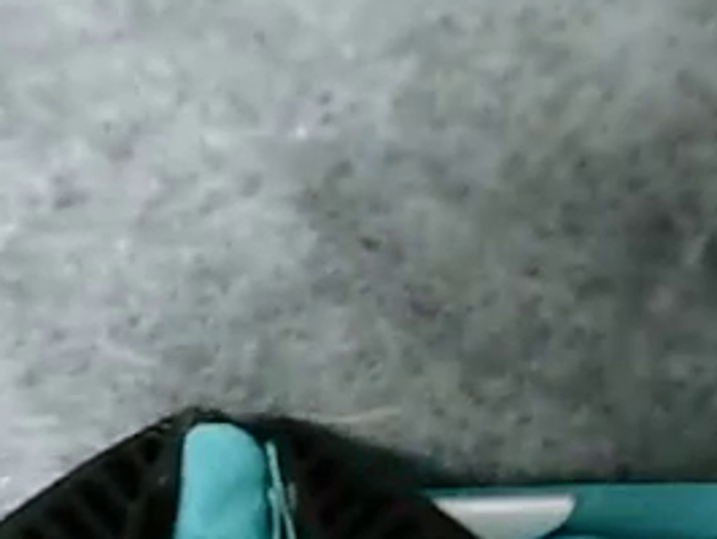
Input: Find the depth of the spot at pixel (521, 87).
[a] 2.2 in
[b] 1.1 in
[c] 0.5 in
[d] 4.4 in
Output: d
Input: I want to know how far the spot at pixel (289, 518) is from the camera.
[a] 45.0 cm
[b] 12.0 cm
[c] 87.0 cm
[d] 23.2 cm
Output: b
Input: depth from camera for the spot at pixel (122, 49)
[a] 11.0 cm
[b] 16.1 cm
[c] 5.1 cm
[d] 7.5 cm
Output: a
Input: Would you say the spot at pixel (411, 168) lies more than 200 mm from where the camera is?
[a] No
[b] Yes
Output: a
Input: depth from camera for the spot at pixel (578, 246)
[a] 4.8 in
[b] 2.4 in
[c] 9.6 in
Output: a
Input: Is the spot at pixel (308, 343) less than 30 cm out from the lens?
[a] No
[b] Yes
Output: b
